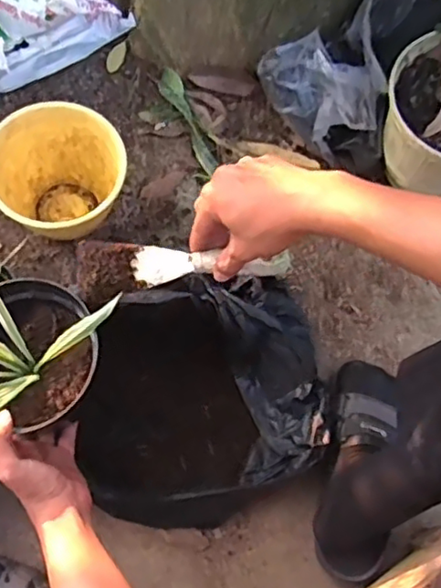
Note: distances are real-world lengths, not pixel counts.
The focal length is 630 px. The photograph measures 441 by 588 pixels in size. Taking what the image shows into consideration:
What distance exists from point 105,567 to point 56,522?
0.209 ft

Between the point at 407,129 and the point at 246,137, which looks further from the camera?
the point at 246,137

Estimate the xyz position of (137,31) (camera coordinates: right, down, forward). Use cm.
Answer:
(-12.1, -37.9, 92.5)

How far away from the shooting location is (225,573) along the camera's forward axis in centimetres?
75.6

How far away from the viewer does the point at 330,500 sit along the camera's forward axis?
2.349ft

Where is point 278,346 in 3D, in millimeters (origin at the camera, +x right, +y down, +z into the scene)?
(71, 65, 780)

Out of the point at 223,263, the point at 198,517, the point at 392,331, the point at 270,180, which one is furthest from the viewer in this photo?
the point at 392,331

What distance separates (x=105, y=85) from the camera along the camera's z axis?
0.973m

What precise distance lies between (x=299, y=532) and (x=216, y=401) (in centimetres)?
19.4

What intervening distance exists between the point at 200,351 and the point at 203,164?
28.9 centimetres

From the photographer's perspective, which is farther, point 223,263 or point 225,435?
point 225,435

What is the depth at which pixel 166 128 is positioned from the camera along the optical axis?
0.964 metres

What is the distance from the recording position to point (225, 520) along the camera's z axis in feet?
2.543

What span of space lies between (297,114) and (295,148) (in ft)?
0.234

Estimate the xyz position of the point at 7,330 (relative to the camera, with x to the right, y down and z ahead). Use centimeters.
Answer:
(-20.5, 3.6, 59.5)

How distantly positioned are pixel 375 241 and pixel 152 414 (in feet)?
1.494

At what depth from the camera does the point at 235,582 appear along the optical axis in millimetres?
754

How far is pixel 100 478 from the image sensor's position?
30.28 inches

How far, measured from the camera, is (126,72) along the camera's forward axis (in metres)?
0.981

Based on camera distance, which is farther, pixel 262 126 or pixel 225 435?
pixel 262 126

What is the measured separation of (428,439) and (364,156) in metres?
0.439

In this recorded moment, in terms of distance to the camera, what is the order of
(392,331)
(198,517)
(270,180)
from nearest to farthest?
(270,180) → (198,517) → (392,331)

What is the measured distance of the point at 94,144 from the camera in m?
0.847
